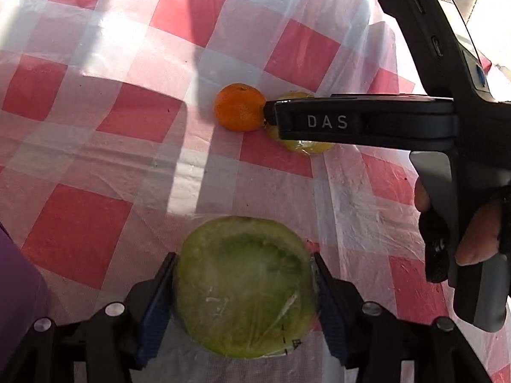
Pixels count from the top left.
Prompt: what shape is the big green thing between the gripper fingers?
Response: it's roundish, like a slightly flattened ball.

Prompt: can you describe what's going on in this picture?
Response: a gripper is reaching over a table with a red-and-white checked plastic covering, with a big pale green item between its fingers. further back there's a small orange fruit and another yellowish item, partly hidden by a black handheld device that someone is holding. bright sunlight and shadows fall across the table.

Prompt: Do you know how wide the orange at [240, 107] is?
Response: 3.7 cm

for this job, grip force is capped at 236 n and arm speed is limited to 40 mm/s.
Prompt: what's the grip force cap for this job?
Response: the grip force is capped at 236 n.

